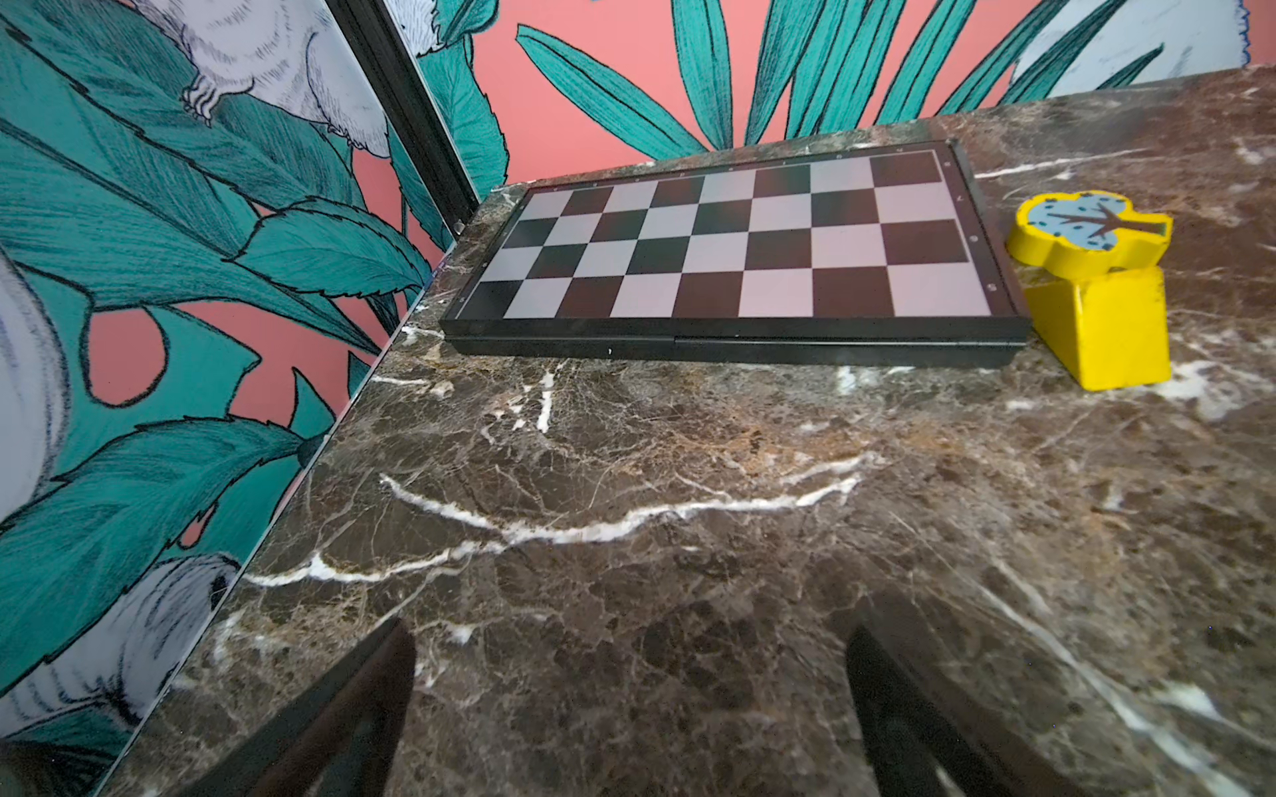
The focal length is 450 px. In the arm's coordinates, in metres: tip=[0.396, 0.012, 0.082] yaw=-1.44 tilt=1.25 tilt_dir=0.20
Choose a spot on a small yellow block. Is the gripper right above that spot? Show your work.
Small yellow block: pixel (1083, 236)
Spot straight below the gripper: (672, 710)
Error right in the image ≈ 0.208 m
Error up in the image ≈ 0.160 m
Image right, in the arm's axes = (cos(yaw), sin(yaw)) = (cos(-1.44), sin(-1.44)) = (0.130, -0.991)
Image up, in the arm's axes = (-sin(yaw), cos(yaw)) = (0.991, 0.130)
Move = error right × image right + error up × image up = 0.208 × (0.130, -0.991) + 0.160 × (0.991, 0.130) = (0.186, -0.185) m
Target = tip + move = (0.396, 0.012) + (0.186, -0.185) = (0.582, -0.173) m
Length of the move = √(0.186² + (-0.185)²) = 0.262 m
Lined up (within 0.02 m)? 0.262 ≥ 0.02, so no
